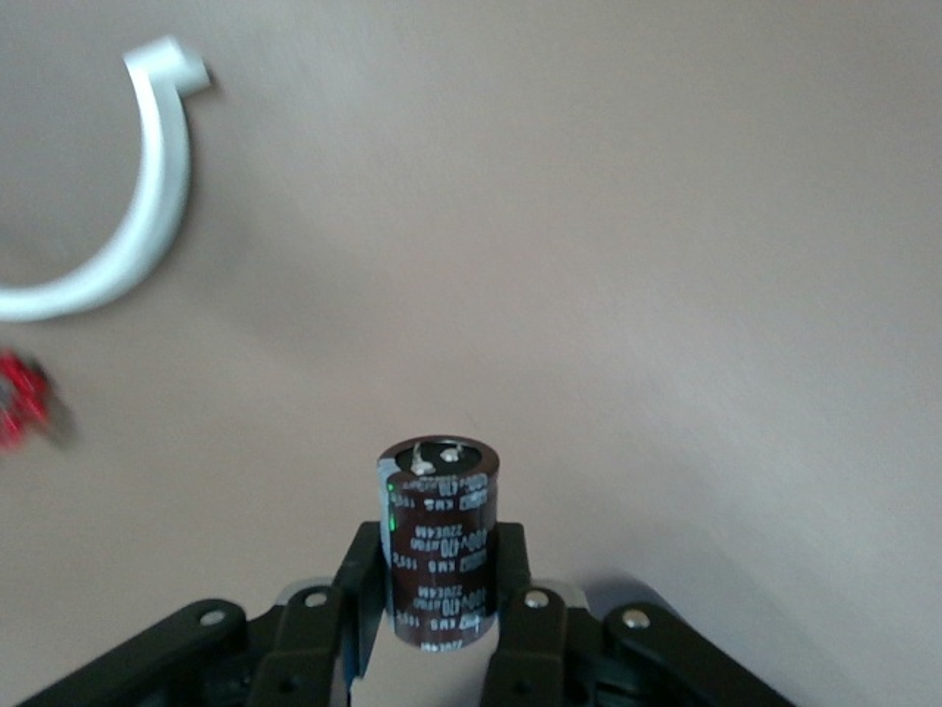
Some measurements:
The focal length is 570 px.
Prompt: If tape were laid horizontally from the left edge of the picture, which would it reach using less tape, the electrolytic capacitor or the white curved clip?
Response: The white curved clip.

Prompt: To set a cup down right next to the white curved clip, which side of the image should it go on, left or right?
Response: Left.

Prompt: If the white curved clip is ranked as less distant from the camera than the electrolytic capacitor, is that ranking wrong or correct?
Response: Wrong.

Prompt: Were the photo printed and hung upside down on a wall, which of the white curved clip or the electrolytic capacitor would be seen nearer the floor?
Response: The white curved clip.

